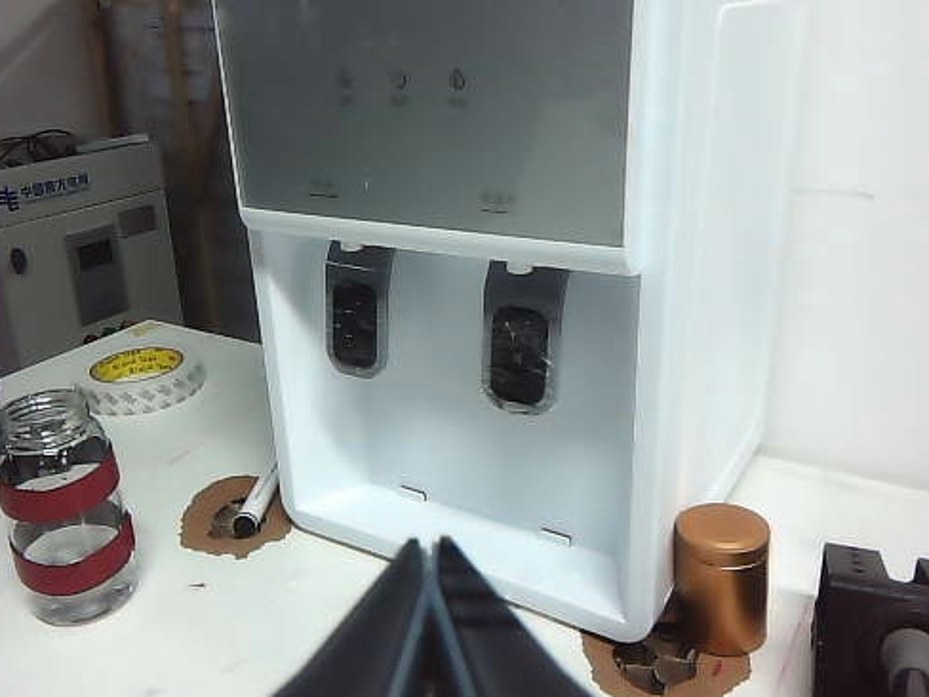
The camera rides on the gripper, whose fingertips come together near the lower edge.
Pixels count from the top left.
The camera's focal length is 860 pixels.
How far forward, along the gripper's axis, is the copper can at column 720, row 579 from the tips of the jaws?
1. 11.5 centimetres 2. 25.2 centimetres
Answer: 2
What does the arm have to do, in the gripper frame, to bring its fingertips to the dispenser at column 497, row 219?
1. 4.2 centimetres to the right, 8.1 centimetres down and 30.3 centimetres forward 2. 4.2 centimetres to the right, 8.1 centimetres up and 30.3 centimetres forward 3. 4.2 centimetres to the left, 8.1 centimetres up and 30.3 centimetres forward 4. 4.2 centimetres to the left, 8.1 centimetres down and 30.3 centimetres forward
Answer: 1
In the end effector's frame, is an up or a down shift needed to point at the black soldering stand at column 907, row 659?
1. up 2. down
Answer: 2
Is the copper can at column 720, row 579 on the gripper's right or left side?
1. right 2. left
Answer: 1
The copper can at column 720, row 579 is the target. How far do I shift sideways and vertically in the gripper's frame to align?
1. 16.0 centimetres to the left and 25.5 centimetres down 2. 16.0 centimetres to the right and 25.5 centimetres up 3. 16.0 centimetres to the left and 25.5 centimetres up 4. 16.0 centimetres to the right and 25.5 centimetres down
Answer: 4
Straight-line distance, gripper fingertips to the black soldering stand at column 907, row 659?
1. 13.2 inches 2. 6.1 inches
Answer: 1
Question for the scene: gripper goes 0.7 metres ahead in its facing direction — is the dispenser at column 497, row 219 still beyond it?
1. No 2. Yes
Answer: 1
